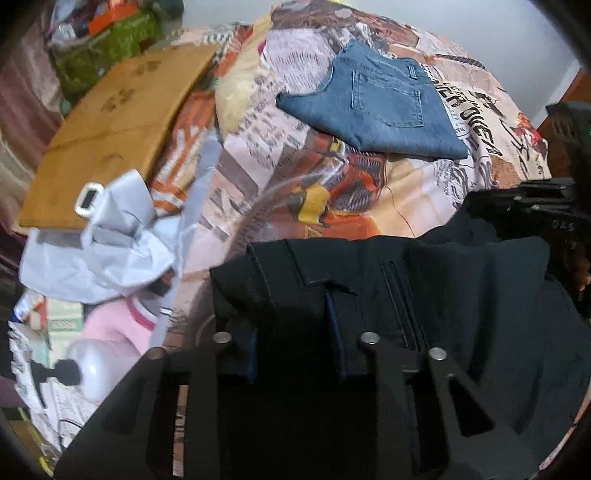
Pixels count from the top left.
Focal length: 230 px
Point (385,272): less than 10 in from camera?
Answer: yes
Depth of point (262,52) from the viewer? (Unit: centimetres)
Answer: 27.4 cm
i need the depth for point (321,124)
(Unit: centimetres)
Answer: 24.2 cm
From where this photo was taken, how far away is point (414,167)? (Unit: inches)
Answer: 9.2 in
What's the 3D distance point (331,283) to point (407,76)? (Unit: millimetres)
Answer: 419 mm
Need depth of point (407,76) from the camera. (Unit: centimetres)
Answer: 30.5 cm
